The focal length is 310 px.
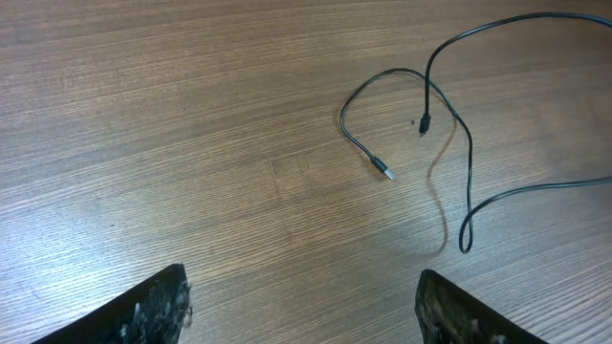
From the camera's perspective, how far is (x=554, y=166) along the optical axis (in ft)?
1.336

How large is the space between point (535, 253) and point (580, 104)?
251 mm

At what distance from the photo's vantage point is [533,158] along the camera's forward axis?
15.88 inches

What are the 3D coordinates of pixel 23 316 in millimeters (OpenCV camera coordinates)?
(-228, 116, 248)

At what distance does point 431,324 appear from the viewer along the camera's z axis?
8.5cm

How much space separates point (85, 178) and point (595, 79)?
690mm

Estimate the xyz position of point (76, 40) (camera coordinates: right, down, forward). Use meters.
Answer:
(-0.237, -0.137, 0.317)

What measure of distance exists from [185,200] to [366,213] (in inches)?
7.28

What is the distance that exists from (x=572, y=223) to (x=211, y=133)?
1.485ft

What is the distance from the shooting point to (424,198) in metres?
0.353

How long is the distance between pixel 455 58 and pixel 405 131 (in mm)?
144

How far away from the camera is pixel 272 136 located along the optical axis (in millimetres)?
334

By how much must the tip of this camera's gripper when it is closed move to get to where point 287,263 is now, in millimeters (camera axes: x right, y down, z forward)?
(-18, 55, 207)

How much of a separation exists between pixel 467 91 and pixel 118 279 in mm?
452

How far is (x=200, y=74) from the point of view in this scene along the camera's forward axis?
1.101 feet

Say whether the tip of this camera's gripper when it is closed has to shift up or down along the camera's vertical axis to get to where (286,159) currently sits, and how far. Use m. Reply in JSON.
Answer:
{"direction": "up", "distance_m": 0.048}

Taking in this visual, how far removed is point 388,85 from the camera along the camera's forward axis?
1.263ft

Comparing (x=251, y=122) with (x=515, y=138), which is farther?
(x=515, y=138)

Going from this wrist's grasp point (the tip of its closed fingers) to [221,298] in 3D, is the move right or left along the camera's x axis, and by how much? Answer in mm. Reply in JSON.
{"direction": "left", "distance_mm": 77}

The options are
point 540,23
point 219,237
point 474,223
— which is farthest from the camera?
point 540,23

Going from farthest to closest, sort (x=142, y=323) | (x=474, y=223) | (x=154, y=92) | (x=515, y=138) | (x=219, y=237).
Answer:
1. (x=515, y=138)
2. (x=474, y=223)
3. (x=154, y=92)
4. (x=219, y=237)
5. (x=142, y=323)

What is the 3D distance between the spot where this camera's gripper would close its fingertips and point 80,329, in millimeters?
56

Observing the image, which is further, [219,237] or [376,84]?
[376,84]

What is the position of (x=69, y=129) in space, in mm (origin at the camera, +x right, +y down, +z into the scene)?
(-226, -41, 292)

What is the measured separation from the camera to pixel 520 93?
0.430 m

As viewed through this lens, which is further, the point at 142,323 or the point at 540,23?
the point at 540,23

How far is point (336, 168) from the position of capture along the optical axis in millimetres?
340
